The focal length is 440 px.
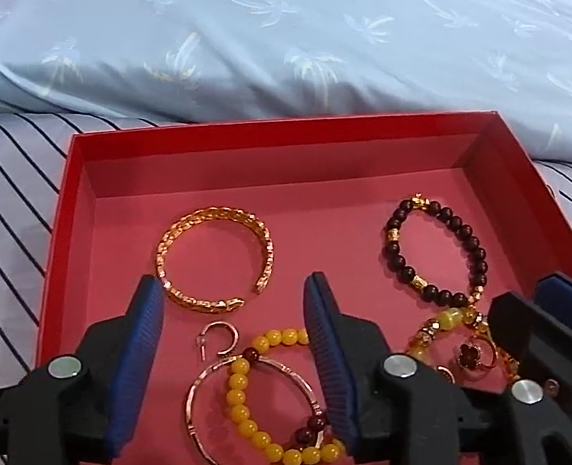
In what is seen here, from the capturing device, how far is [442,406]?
0.071 meters

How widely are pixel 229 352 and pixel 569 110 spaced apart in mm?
294

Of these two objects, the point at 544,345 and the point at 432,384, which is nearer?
the point at 432,384

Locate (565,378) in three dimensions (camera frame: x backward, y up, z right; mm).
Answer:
(-90, -39, 72)

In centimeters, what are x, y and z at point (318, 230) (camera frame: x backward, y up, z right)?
(-23.0, 0.1, 1.7)

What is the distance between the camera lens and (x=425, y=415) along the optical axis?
69mm

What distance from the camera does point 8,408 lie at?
6.7 centimetres

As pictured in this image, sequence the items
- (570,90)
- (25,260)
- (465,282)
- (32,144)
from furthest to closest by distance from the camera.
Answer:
(570,90) → (32,144) → (465,282) → (25,260)

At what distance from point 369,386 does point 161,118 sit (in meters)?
0.231

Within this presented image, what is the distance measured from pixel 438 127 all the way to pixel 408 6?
6.22 inches

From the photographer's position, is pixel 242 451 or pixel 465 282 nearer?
pixel 242 451

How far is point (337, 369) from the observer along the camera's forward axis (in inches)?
3.47

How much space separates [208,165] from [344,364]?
15.5 centimetres

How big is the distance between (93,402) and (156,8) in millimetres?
286

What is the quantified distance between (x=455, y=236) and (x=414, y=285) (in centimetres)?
4.5

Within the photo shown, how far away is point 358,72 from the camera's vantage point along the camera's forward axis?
25.7cm

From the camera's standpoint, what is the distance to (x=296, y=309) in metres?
0.204

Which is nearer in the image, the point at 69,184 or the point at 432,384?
the point at 432,384

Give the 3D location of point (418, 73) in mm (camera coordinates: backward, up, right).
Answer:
(-268, 103, 91)

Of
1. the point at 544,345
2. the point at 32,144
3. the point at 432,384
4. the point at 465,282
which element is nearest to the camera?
the point at 432,384

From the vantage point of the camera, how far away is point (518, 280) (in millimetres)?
222

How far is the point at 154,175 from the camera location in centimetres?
21.8

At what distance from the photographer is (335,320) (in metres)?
0.100
